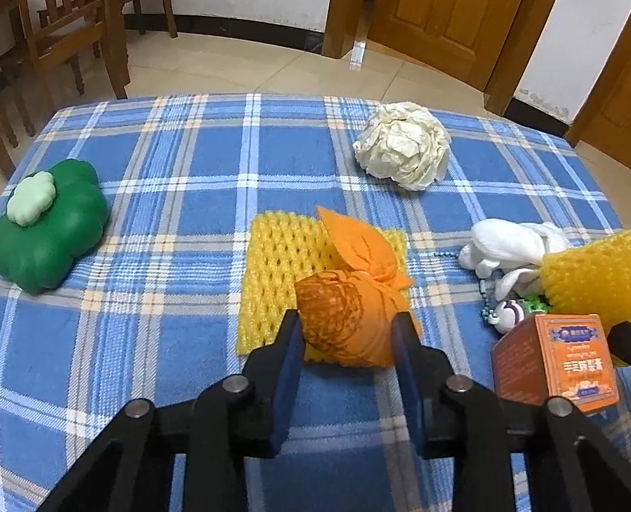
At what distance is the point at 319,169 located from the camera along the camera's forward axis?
223 mm

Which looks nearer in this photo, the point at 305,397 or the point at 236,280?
the point at 305,397

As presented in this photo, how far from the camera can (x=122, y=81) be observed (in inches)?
45.50

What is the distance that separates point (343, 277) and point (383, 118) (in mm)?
120

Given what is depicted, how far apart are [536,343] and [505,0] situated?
1.772m

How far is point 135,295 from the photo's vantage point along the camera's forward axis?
161mm

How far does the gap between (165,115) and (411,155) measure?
0.667 feet

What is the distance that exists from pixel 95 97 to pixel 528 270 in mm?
1757

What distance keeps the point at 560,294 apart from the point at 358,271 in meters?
0.106

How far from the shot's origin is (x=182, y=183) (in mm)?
206

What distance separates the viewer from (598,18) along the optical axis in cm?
76.6

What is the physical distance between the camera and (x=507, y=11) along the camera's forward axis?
43.64 inches

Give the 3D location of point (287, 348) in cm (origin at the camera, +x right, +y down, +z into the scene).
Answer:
(-0.9, 2.8, 9.9)

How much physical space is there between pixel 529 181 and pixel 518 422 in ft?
0.811

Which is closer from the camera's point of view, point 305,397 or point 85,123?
point 305,397

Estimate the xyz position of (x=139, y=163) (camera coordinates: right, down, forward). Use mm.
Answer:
(-129, -64, 215)

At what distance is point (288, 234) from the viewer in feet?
0.556

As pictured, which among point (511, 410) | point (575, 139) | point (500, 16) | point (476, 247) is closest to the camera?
point (511, 410)

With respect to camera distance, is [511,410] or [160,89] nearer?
[511,410]

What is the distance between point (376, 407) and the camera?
0.461ft

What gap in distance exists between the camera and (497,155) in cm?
25.5

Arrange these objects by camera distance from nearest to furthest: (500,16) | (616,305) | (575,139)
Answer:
(616,305), (500,16), (575,139)

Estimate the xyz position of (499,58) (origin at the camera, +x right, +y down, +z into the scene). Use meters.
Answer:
(0.912, -0.999, 1.311)
